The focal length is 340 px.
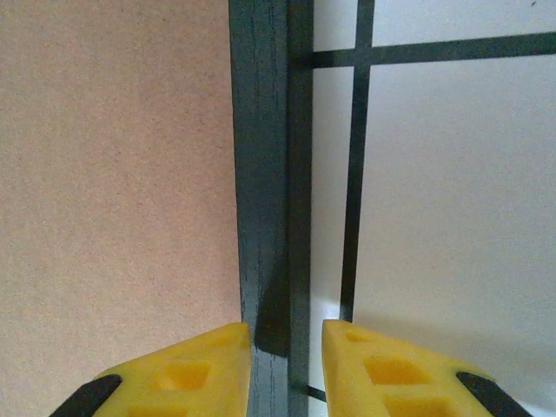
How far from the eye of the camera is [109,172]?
0.409ft

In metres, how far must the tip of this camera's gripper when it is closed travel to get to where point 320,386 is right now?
0.025

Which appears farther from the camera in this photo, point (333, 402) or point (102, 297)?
point (102, 297)

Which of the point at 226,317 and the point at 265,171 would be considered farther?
the point at 226,317

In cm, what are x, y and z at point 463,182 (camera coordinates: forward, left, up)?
(7.3, -4.0, 0.6)

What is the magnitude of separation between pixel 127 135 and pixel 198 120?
32 millimetres

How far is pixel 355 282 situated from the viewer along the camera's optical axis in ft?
0.300

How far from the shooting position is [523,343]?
77 mm

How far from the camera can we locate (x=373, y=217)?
0.276 ft

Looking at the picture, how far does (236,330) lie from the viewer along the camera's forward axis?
8.2cm

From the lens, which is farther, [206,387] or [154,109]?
[154,109]

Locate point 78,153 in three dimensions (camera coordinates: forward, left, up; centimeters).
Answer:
(13.0, 7.6, 2.2)

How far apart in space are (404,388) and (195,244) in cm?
7.7

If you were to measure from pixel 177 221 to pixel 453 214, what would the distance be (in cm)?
8.2

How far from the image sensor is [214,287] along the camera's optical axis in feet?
0.374

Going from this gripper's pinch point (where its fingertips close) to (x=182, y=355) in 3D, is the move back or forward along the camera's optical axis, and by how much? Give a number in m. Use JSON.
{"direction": "back", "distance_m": 0.022}

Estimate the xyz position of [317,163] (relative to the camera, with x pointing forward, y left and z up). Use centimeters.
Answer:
(8.8, -1.0, 1.2)

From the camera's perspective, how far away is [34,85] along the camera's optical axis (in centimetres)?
13.3

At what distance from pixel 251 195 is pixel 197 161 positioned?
0.028 meters

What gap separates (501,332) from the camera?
0.079 meters

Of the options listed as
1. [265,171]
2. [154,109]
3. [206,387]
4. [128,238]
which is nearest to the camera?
[206,387]

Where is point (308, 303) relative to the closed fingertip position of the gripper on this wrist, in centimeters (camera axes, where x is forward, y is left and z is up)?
(0.5, -0.7, 0.8)

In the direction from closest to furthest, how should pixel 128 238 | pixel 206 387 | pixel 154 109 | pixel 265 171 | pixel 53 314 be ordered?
pixel 206 387
pixel 265 171
pixel 154 109
pixel 128 238
pixel 53 314

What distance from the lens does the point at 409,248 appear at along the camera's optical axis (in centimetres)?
8.2

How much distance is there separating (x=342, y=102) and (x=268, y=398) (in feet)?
0.276

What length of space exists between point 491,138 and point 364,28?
36 mm

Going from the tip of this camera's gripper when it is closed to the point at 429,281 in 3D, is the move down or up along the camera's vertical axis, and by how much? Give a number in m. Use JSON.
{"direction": "up", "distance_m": 0.018}
